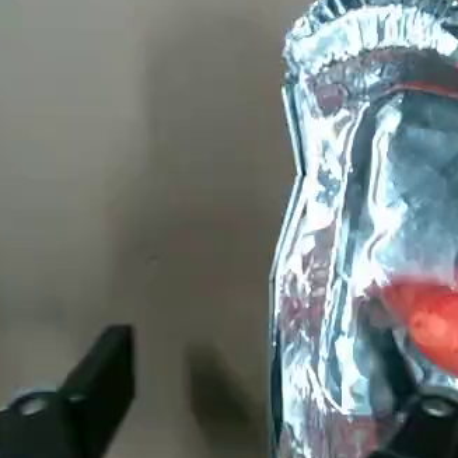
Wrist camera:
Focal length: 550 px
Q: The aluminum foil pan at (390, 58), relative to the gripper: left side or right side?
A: Right
